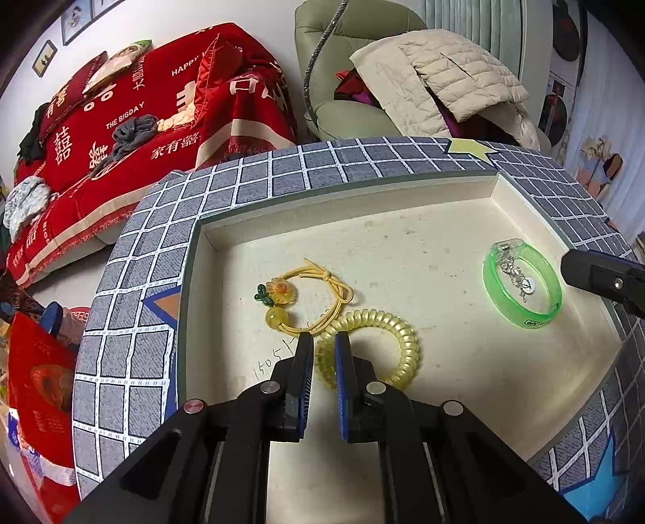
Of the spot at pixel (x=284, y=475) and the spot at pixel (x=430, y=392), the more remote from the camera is the spot at pixel (x=430, y=392).
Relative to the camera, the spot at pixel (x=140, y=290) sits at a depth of 17.4 centimetres.
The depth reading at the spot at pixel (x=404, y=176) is 18.5 centimetres.
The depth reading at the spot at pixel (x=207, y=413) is 6.4 centimetres.
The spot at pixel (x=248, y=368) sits 13.1 centimetres from the camera.
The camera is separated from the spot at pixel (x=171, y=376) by 13.0 centimetres.
